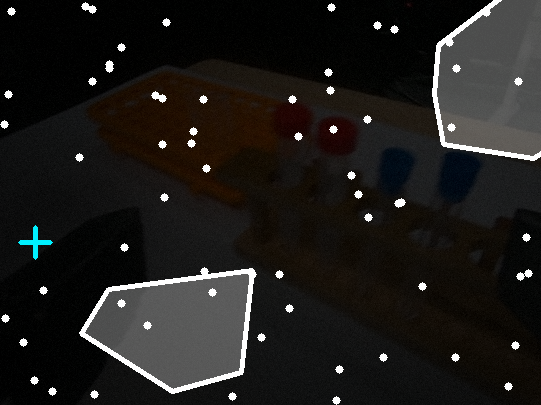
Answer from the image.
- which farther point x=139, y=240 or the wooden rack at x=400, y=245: the wooden rack at x=400, y=245
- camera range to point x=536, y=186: 0.315 m
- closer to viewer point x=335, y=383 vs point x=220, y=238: point x=335, y=383
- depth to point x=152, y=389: 0.224 m
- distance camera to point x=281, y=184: 0.220 m
